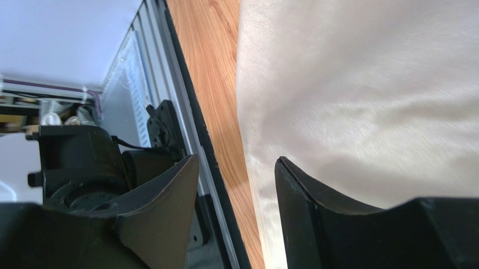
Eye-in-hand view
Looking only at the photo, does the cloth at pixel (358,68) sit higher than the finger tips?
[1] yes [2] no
[1]
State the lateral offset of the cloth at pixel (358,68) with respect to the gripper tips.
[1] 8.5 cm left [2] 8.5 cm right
[2]
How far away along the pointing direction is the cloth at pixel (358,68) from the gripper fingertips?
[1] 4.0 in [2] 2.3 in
[2]
